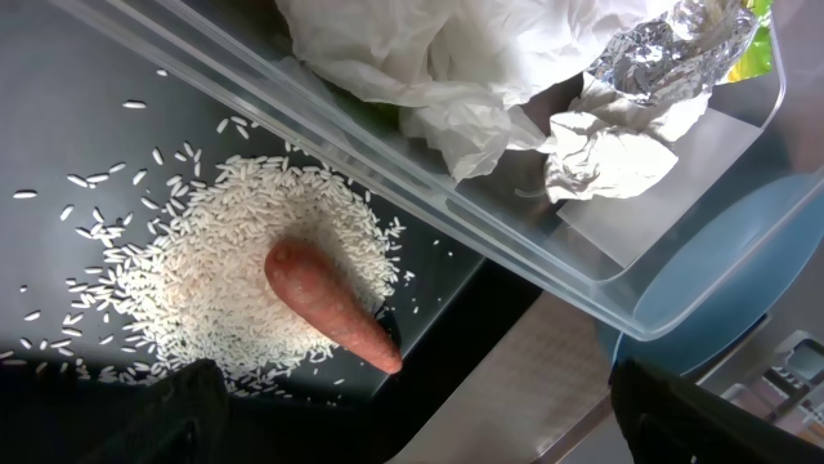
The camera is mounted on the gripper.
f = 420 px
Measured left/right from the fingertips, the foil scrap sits nine centimetres right.
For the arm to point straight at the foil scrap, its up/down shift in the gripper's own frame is seven centimetres up.
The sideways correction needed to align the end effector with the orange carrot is four centimetres left.
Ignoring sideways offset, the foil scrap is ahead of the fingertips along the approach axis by nine centimetres.
